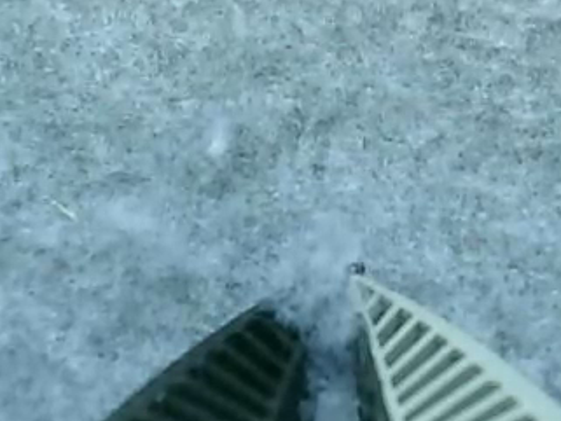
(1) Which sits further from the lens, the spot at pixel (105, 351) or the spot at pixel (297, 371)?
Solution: The spot at pixel (105, 351)
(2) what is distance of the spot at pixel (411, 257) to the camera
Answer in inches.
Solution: About 5.1 in
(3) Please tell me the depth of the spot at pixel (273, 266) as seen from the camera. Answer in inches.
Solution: About 5.3 in
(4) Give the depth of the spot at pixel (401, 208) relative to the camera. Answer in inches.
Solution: About 5.2 in
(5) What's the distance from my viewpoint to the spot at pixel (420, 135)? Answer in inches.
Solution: About 5.1 in
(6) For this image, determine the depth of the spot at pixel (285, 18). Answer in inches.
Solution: About 5.4 in
